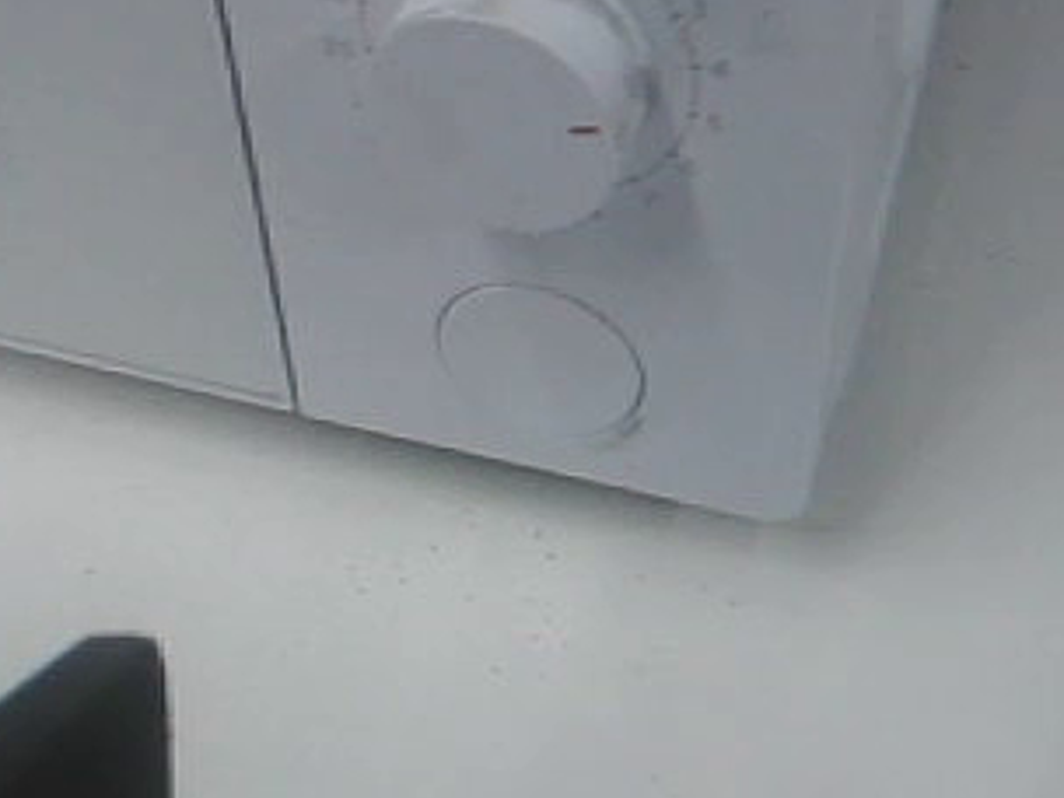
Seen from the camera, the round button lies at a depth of twenty-eight centimetres.
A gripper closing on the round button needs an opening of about three centimetres.
